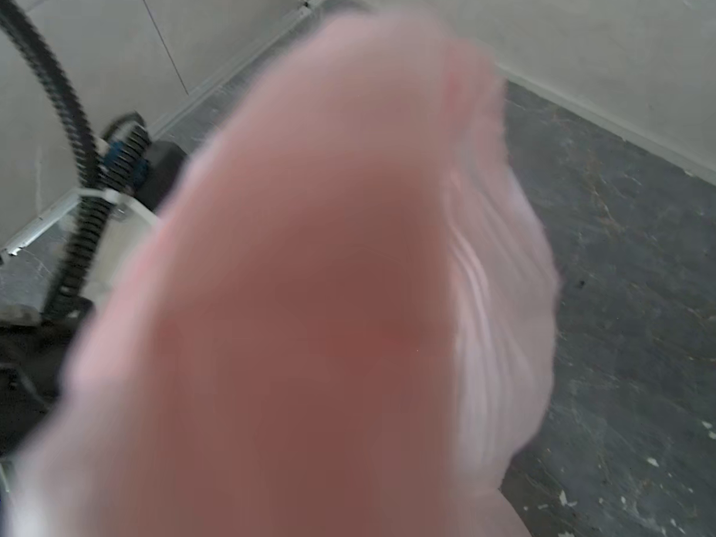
please estimate depth for pixel (658, 336)
a: 41.4cm
b: 23.9cm
a: 41.4cm
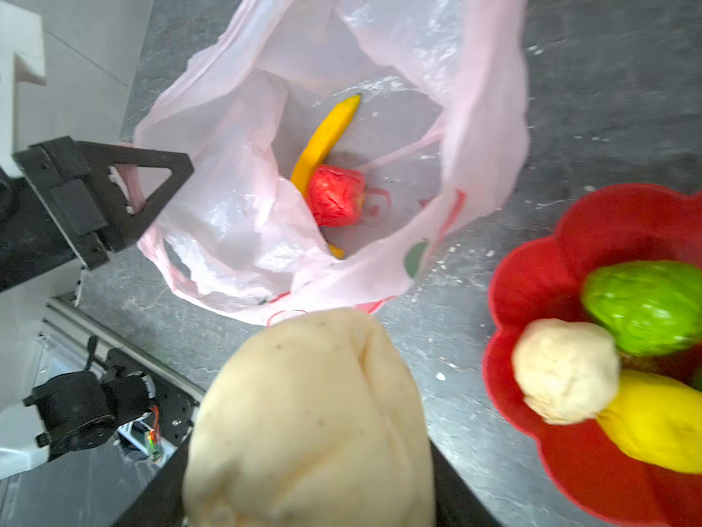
please estimate depth for pixel (417, 296)
a: 35.0cm
b: 20.6cm
a: 35.0cm
